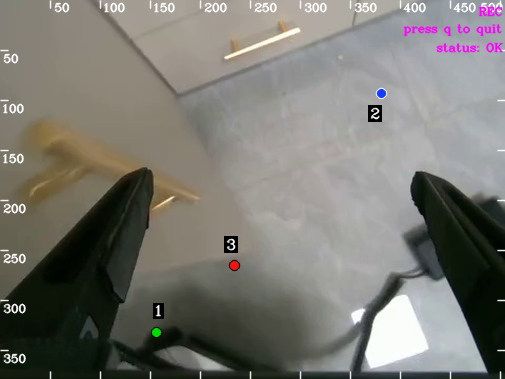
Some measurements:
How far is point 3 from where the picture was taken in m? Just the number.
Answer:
0.776
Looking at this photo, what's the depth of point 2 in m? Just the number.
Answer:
0.777
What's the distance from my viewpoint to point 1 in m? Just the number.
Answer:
0.784
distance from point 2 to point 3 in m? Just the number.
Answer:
0.510
